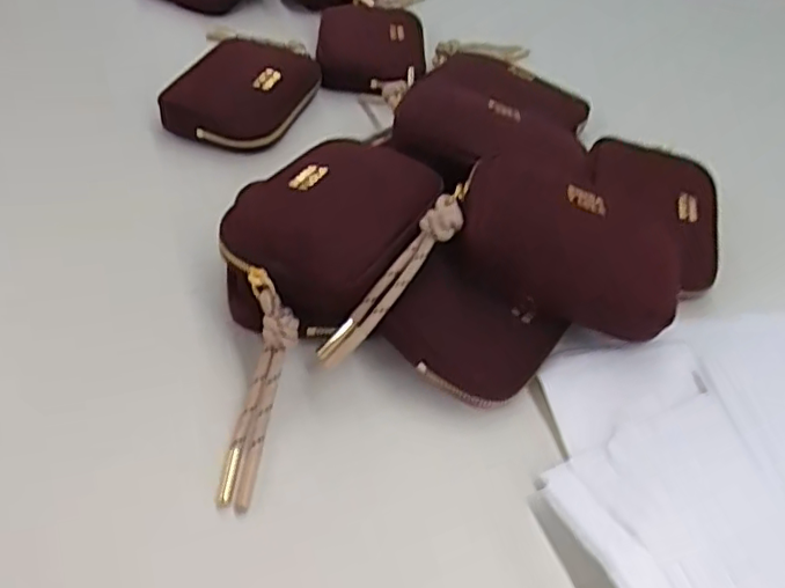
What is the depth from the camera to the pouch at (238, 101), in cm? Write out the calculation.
Edges: (159, 94), (315, 93)
Real size parallel to the image plane ≈ 10.8 cm
Apparent size = √((315 - 159)² + (94 - 93)²) = 156 px
Focal length ≈ 700 px
Distance = focal length · real size / apparent size = 700 · 10.8 / 156 = 48.5 cm
